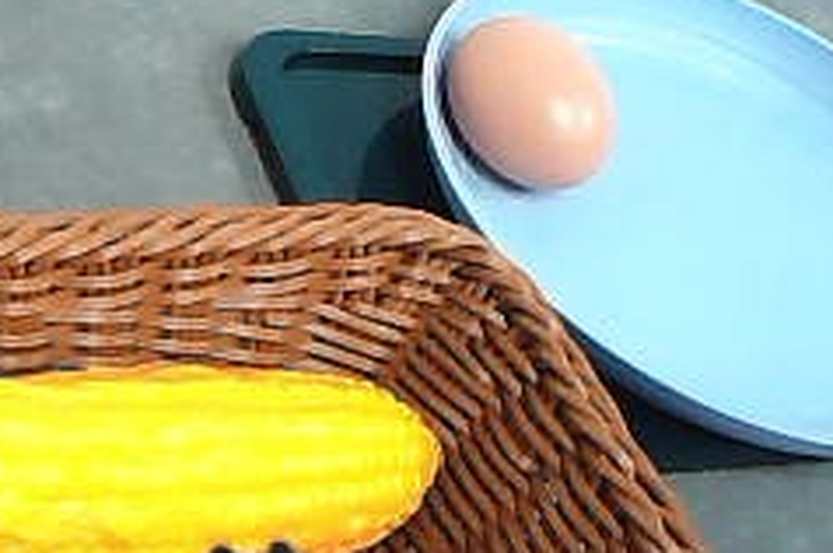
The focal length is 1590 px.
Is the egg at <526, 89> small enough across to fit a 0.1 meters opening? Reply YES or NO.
YES
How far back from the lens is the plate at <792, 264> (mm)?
519
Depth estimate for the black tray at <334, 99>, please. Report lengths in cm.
49.9
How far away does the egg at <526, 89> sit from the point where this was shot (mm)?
471
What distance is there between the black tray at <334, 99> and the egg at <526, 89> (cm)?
6.3
